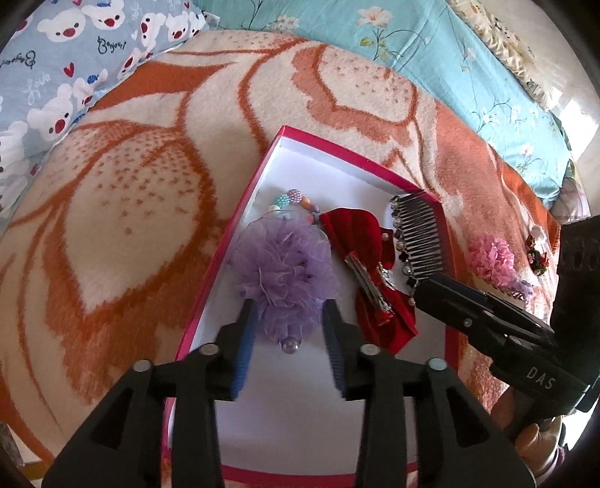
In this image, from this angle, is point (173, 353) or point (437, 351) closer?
point (173, 353)

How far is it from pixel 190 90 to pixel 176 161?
0.151 metres

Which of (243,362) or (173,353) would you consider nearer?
(243,362)

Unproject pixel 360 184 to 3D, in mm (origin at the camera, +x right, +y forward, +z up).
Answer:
(80, 241, 69)

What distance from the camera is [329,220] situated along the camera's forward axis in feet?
0.618

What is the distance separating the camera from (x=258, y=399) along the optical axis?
0.122m

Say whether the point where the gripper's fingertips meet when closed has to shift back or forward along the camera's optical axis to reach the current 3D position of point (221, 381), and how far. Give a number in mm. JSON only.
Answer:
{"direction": "back", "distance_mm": 64}

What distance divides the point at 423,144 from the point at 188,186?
0.394 metres

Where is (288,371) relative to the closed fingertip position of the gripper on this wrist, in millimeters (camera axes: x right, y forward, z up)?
(0, 6, -47)

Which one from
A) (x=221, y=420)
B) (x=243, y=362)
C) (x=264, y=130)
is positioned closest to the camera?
(x=243, y=362)

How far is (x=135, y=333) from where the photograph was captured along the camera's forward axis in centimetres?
11.9

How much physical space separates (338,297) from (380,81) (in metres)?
0.405

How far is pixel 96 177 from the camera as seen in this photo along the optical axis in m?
0.160

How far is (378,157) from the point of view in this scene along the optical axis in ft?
0.921

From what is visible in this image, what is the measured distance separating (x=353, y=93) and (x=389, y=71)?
109 millimetres

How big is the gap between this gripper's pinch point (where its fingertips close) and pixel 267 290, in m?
0.016

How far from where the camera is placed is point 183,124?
22.1 cm

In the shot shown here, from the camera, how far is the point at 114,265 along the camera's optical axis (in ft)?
0.438

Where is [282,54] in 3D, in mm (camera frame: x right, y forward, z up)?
(-10, 310, 341)

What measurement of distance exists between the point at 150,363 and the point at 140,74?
1.374 ft

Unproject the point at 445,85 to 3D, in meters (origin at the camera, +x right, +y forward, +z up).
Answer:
(0.344, 0.326, 0.352)

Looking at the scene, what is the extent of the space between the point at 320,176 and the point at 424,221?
12.2 cm

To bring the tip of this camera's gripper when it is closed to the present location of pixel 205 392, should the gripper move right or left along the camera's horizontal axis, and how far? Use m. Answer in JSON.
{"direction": "left", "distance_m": 0.025}

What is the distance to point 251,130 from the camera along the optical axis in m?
0.241

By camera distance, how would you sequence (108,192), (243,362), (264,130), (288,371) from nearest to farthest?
(243,362) → (288,371) → (108,192) → (264,130)

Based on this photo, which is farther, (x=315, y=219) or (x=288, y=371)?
(x=315, y=219)

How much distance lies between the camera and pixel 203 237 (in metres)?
0.167
